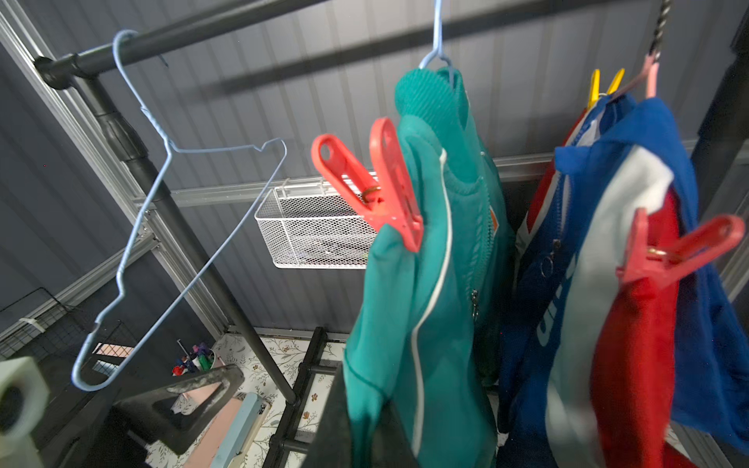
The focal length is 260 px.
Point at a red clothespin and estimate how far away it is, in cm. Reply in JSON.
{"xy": [386, 205], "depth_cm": 10.0}
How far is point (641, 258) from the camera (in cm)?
12.0
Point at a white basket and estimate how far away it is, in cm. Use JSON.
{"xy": [316, 233], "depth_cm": 46.5}
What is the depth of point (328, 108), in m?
0.461
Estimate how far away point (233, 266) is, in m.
0.753
